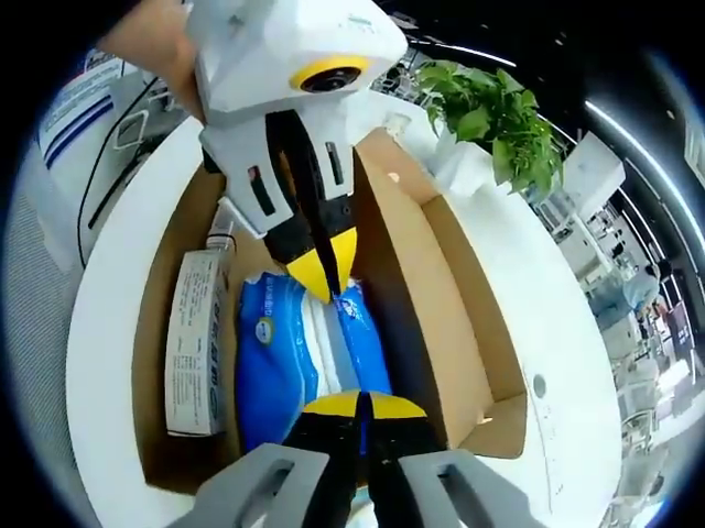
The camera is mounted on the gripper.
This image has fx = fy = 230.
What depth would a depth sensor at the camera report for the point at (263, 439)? 3.8 in
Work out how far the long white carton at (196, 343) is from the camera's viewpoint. 4.0 in
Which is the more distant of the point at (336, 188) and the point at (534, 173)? The point at (534, 173)
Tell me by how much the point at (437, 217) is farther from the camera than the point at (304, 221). 7.7 in
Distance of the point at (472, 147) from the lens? 14.6 in
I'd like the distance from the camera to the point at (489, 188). 24.5 in
